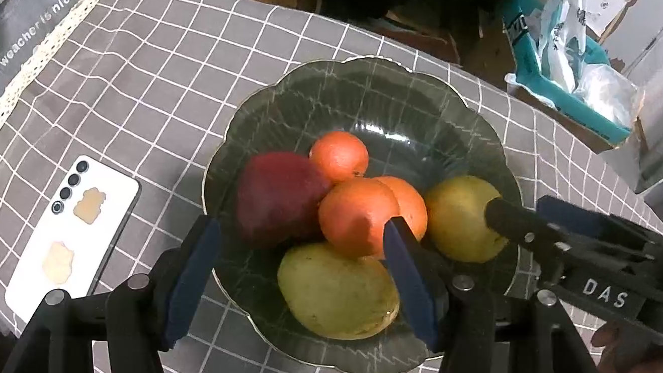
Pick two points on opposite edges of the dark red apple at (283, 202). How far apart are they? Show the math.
Actual size ≈ 5.6 cm
Edges: (283, 151), (283, 240)
Size in pixels = 240 - 151 = 89 px
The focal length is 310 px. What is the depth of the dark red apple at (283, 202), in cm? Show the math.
Distance from the camera = focal length * actual size / size in pixels = 310 * 5.6 / 89 = 19.5 cm
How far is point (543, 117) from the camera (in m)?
0.284
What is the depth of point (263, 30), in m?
0.306
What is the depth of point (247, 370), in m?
0.170
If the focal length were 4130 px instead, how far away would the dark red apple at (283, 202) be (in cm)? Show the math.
Distance from the camera = focal length * actual size / size in pixels = 4130 * 5.6 / 89 = 259.9 cm
